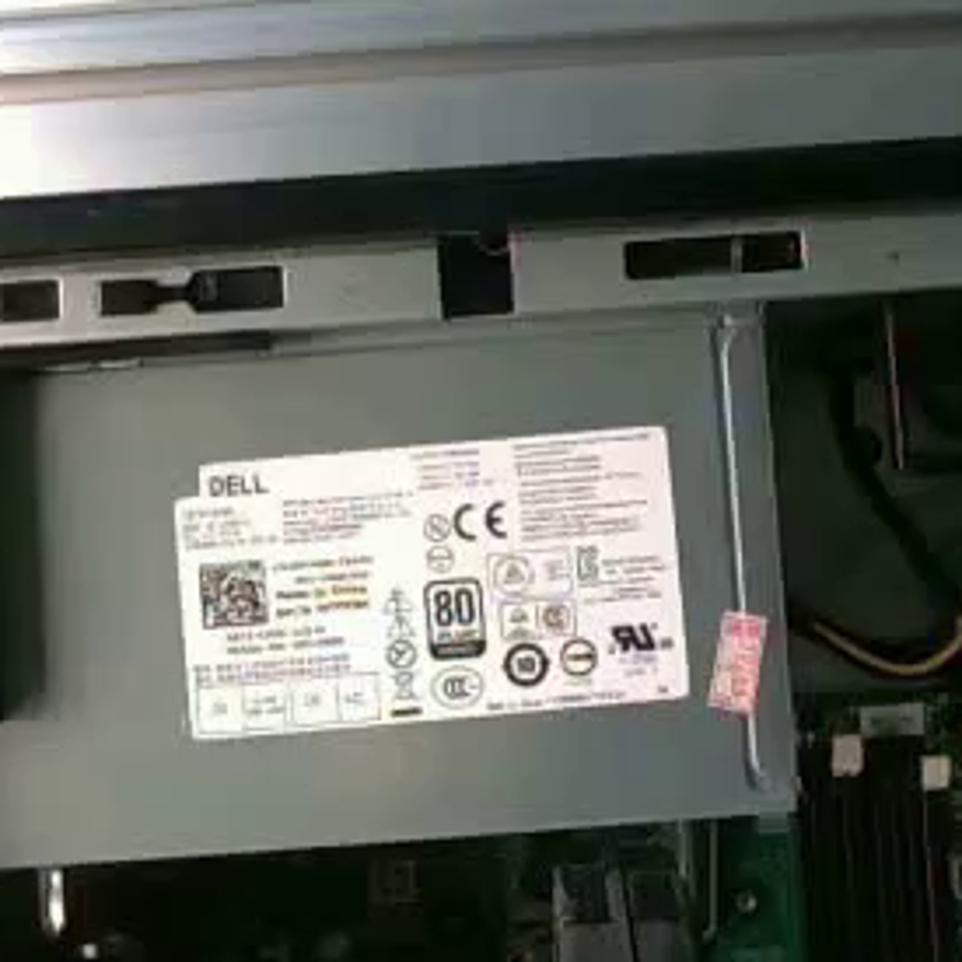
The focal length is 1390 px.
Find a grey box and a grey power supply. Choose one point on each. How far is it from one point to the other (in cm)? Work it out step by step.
Grey box: pixel (96, 771), depth: about 21.3 cm
Grey power supply: pixel (337, 592), depth: about 21.5 cm
Difference in the image plane: about 4.6 cm
Depth difference = 21.5 - 21.3 = 0.2 cm
Distance = sqrt(difference in the image plane^2 + depth difference^2) = sqrt(4.6^2 + 0.2^2) = 4.6 cm
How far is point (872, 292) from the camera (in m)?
0.21
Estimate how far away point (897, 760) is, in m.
0.35
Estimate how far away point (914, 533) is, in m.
0.36
